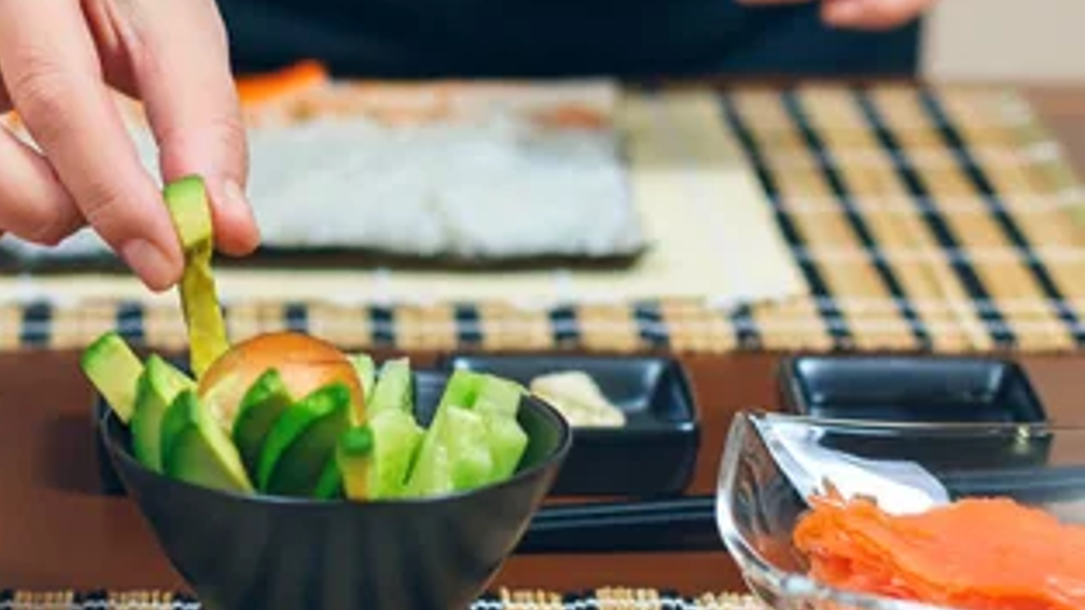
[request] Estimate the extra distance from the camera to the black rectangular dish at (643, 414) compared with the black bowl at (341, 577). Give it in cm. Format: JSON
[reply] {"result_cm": 19.2}
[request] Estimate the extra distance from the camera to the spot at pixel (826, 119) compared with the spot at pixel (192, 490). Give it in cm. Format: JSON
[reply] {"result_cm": 56.5}
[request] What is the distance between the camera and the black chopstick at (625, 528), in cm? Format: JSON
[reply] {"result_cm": 106.5}
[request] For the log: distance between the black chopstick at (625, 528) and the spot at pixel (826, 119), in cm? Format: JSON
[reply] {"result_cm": 45.3}
